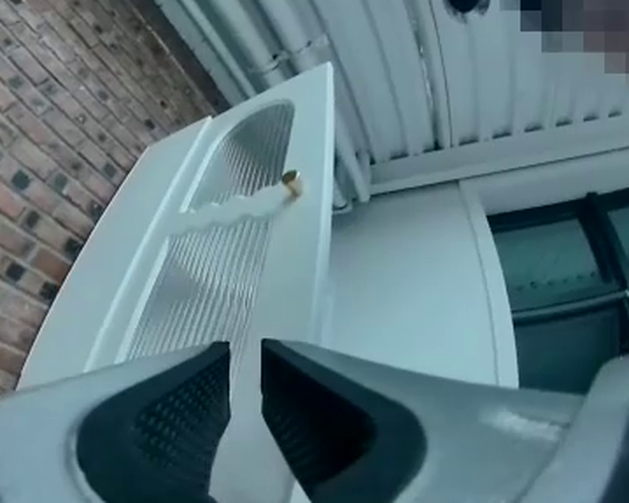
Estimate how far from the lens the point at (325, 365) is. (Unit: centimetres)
The estimated depth of the point at (325, 365) from the camera is 9.1 cm.

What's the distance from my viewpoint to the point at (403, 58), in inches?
The camera is separated from the point at (403, 58) by 48.7 in.

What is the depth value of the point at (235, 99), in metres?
From the viewpoint of this photo, the point at (235, 99) is 1.137 m away.

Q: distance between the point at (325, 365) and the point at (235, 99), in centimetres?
The point at (235, 99) lies at a distance from the point at (325, 365) of about 137.0 cm.

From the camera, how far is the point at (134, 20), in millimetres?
From the lens, the point at (134, 20) is about 577 mm away.

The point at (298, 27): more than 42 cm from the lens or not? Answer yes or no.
Yes

